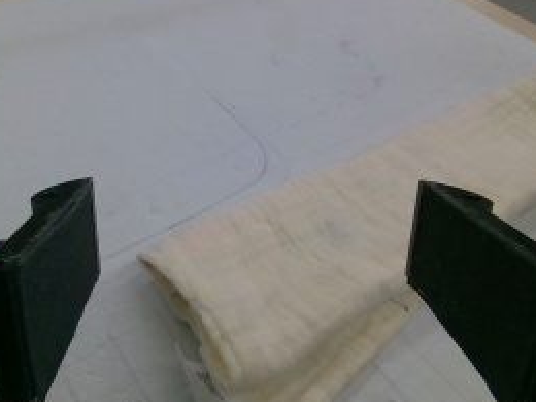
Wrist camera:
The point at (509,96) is 2.3 cm above the tabletop.
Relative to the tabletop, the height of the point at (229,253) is 1.9 cm.
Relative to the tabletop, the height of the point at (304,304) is 2.0 cm.
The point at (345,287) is 2.2 cm above the tabletop.
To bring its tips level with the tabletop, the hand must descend 7.7 cm.
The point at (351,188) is 1.9 cm above the tabletop.
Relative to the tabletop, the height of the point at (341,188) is 1.8 cm.
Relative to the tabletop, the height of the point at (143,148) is 0.0 cm.
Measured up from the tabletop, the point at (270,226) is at 1.7 cm.
